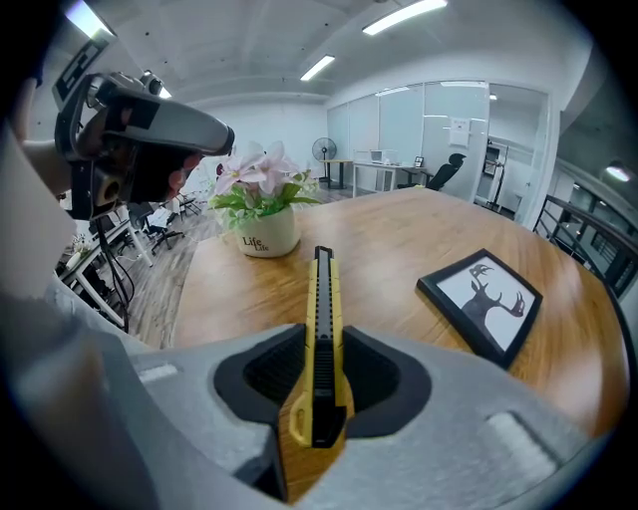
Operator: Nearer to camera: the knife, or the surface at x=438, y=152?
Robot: the knife
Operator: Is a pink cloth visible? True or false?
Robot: false
